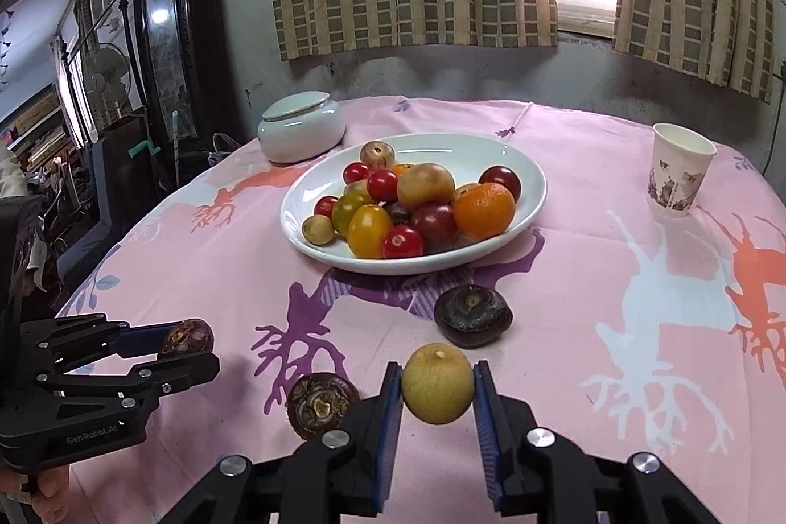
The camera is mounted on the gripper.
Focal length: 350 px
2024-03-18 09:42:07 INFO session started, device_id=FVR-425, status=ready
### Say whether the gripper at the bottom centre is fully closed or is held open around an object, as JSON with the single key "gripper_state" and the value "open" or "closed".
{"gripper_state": "open"}

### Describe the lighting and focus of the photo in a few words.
Soft indoor light, mostly sharp, dim background at left

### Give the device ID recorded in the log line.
The device ID in the log line is FVR-425.

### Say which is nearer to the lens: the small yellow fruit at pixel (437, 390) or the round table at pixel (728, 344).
small yellow fruit

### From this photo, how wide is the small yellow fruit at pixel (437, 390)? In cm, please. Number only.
2.3

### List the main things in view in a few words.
Plate of fruit, lidded jar, paper cup, dark round items, two grippers, patterned tablecloth, curtains

